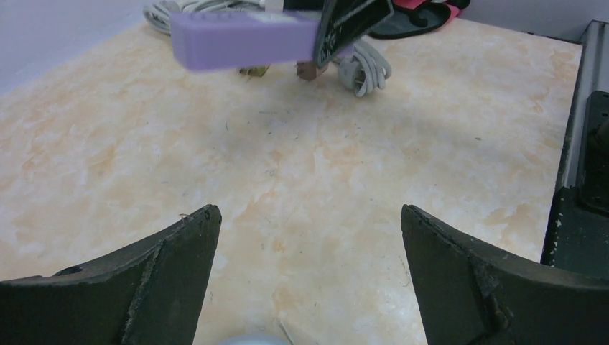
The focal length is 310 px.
Identify whether the purple socket strip is left or right of the gripper in the image.
Left
